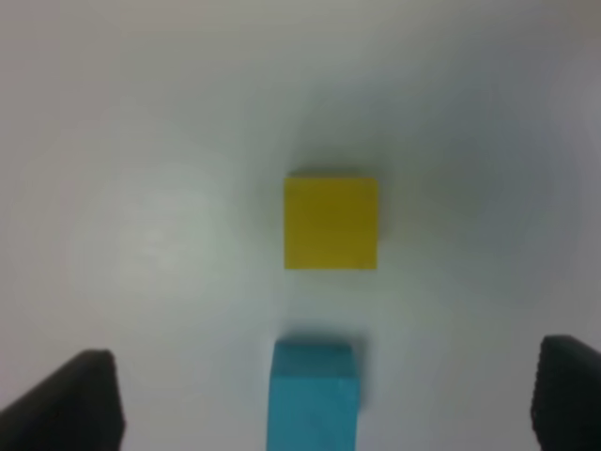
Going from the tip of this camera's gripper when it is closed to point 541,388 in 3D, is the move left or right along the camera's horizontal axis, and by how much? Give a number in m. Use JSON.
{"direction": "right", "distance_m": 0.046}

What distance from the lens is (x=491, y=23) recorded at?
267 mm

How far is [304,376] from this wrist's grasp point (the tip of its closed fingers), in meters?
0.139

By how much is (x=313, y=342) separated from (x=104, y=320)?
10.4cm

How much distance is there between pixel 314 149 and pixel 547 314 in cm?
14.0

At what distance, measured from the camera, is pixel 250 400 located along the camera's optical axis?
0.290 meters

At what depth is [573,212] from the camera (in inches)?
10.92

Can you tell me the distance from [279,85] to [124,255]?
11.1 cm

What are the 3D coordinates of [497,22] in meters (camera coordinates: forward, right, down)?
(0.267, 0.090, -0.094)

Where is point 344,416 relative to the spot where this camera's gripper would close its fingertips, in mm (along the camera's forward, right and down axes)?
(134, 16, 54)

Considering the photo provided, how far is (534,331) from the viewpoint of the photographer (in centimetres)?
28.5

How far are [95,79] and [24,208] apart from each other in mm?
70

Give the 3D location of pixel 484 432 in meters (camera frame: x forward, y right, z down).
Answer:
(0.292, 0.092, 0.104)

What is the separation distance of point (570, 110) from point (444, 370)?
0.139m

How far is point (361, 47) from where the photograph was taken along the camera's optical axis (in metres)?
0.268

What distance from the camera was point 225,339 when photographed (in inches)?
11.26

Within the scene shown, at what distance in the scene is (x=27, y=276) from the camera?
0.281m

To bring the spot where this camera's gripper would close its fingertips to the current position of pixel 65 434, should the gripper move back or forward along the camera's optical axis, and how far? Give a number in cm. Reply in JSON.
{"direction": "back", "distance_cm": 2.5}

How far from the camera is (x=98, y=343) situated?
0.937 ft

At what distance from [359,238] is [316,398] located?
0.243ft

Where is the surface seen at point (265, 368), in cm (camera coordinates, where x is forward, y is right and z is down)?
(28.8, -1.9, 7.2)

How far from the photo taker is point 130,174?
27.5 centimetres
